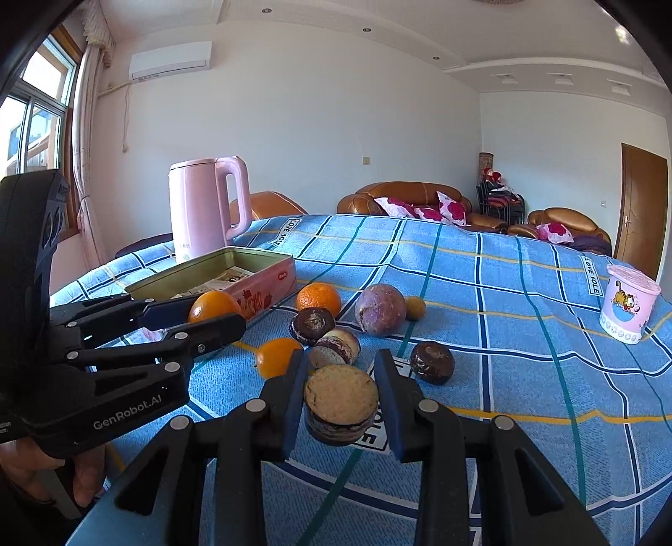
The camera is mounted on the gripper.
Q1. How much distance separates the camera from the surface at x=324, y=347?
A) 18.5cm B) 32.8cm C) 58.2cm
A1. A

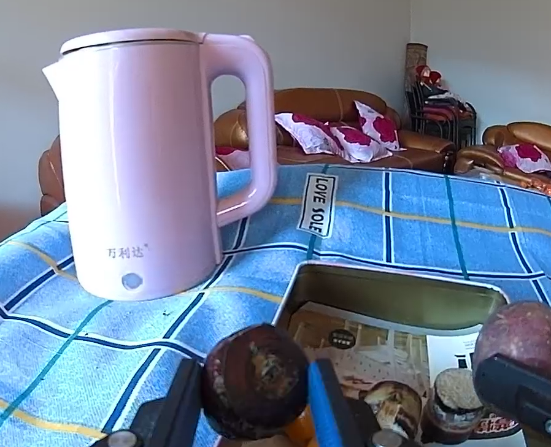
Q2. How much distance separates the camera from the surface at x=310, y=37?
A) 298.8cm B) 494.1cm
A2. A

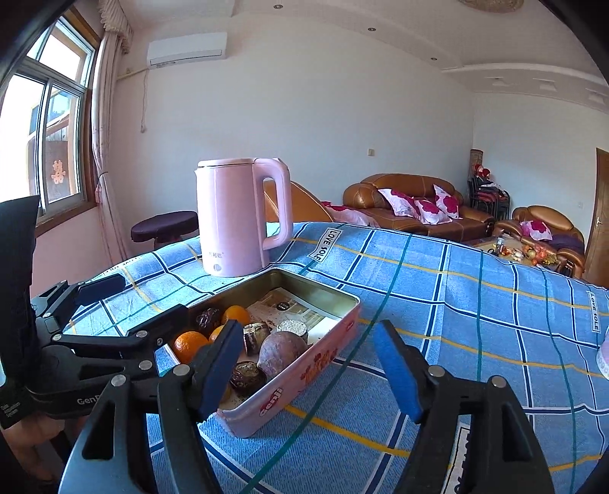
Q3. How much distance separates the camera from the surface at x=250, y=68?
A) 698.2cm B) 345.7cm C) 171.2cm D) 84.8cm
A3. C

